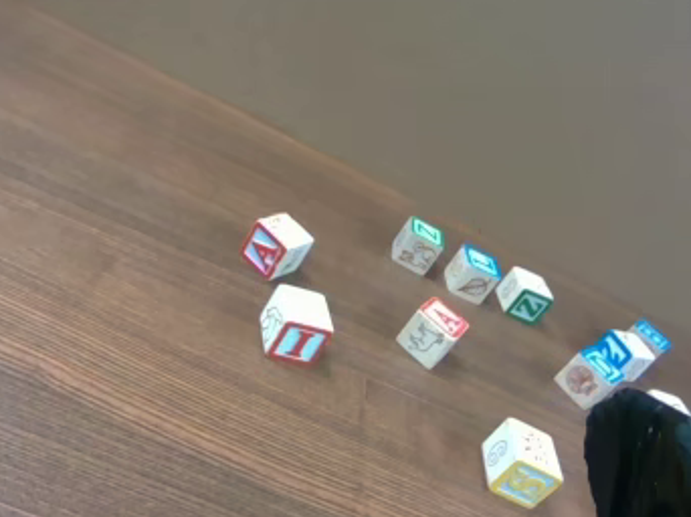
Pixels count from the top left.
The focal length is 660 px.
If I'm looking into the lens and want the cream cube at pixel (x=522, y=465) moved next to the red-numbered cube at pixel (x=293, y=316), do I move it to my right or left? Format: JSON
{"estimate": "right"}
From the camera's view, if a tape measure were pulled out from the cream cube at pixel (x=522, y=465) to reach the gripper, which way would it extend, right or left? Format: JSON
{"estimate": "left"}
